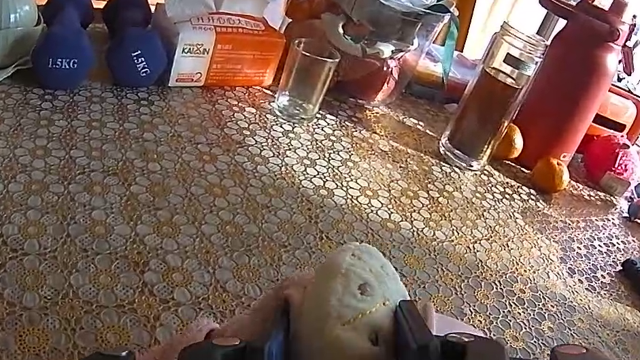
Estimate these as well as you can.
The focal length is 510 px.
Looking at the image, the pale yellow pineapple plush @ (x=350, y=354) is positioned relative to the tea jar @ (x=487, y=101) in this vertical direction: down.
For horizontal centring in the image, the tea jar @ (x=487, y=101) has to move to the left.
Relative to the red bottle @ (x=572, y=81), the orange tissue box @ (x=225, y=41) is on the left in the image.
